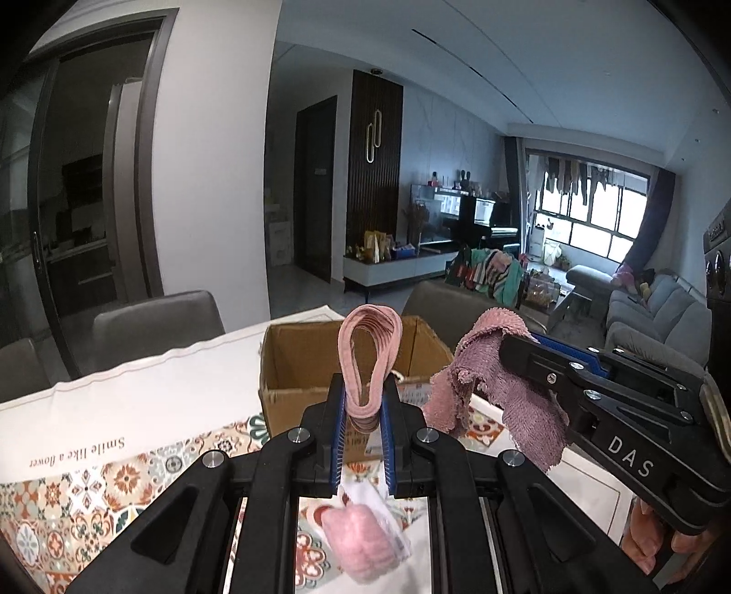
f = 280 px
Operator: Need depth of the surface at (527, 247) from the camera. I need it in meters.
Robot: 4.451 meters, roughly.
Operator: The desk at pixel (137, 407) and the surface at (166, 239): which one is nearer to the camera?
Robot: The desk at pixel (137, 407) is the nearer one.
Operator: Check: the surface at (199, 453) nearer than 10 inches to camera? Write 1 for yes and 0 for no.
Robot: 0
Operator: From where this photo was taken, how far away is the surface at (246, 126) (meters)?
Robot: The camera is 1.103 meters from the surface at (246, 126).
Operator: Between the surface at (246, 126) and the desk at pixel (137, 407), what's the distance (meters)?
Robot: Around 1.333 meters, point to point.
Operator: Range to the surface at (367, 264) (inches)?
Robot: Depth: 99.2 inches.
